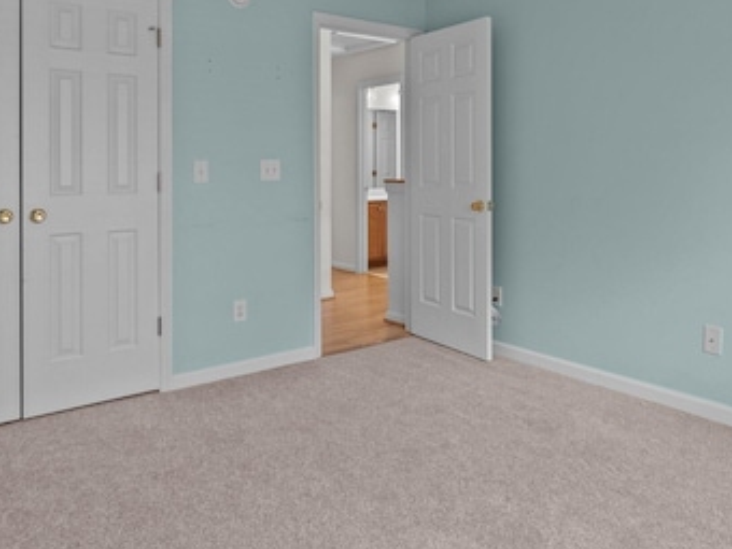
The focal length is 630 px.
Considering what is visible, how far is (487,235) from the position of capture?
3.68 metres

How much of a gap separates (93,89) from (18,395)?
1.45 m

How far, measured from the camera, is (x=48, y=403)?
10.4ft

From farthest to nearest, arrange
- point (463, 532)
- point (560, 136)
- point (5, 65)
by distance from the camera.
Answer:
point (560, 136), point (5, 65), point (463, 532)

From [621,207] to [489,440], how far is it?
1.38 metres

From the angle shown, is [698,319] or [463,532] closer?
[463,532]

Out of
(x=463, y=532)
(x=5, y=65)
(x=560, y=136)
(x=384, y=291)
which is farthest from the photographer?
(x=384, y=291)

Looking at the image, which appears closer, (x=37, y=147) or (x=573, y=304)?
(x=37, y=147)

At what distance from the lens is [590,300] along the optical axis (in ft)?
11.2

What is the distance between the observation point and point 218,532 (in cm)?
218

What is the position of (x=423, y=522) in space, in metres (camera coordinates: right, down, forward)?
(0.19, 0.79, 2.19)

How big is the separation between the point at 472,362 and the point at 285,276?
4.03 ft

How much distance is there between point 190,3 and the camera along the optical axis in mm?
3249

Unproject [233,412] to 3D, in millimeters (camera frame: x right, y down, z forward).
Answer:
(-619, 630, 3172)

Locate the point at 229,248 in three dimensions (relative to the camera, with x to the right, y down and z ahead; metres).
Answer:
(-0.76, -0.17, 3.60)

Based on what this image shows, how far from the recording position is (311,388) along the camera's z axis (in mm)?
3480

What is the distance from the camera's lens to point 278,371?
3777 millimetres

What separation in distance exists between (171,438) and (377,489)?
39.6 inches

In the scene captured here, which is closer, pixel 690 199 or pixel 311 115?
pixel 690 199

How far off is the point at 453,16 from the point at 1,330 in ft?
10.3

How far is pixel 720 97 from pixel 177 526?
9.11ft

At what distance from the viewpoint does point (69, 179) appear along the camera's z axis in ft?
10.0

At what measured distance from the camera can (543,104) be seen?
11.6ft
